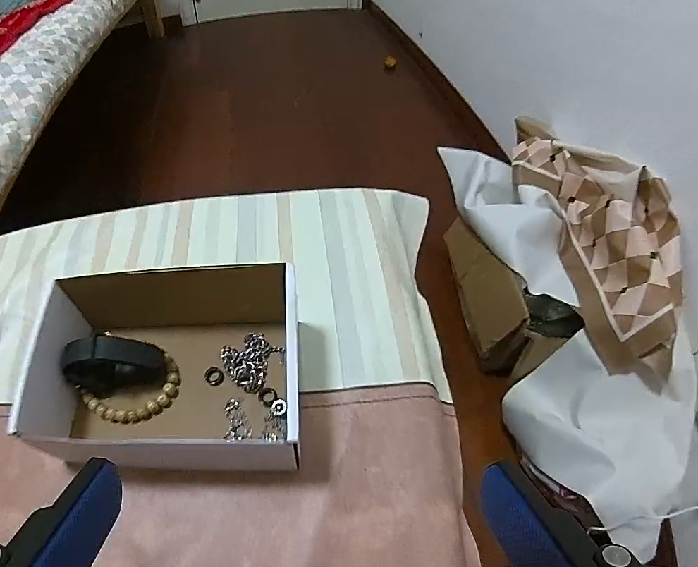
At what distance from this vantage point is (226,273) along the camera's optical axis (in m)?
0.282

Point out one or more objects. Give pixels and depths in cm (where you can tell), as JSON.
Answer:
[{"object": "wooden bead bracelet", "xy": [137, 398]}, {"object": "black band", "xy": [110, 358]}, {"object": "bench", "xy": [232, 564], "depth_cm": 22.6}]

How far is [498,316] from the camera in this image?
2.328 feet

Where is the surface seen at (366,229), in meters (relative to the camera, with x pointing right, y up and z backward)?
(0.016, 0.050, -0.401)

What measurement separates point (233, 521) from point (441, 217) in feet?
3.079

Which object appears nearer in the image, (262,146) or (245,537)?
(245,537)

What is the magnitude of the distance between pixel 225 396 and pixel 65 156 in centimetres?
132.2

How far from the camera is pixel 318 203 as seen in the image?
419 mm

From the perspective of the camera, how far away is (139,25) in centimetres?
179.2

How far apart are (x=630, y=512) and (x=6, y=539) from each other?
2.442 feet

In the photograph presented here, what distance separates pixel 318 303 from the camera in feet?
1.145

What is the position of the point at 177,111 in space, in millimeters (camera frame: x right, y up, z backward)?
(-567, 610, -1332)

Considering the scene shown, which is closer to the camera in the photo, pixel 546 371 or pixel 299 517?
pixel 299 517

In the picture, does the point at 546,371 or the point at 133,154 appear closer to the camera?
the point at 546,371

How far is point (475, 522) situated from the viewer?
63.5 centimetres

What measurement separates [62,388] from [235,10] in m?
2.275

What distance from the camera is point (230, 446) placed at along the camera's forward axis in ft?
0.702

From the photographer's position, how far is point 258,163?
1155mm
